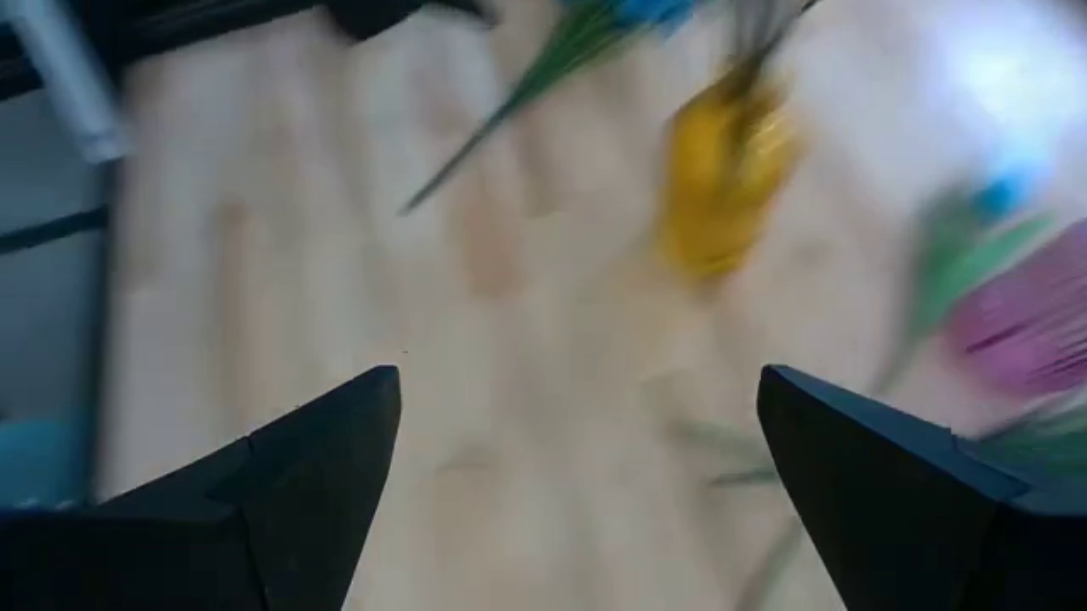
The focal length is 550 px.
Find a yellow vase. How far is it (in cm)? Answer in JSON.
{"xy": [731, 170], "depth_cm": 25.6}
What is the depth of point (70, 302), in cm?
37.7
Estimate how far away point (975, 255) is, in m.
0.315
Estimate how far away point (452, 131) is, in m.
0.410
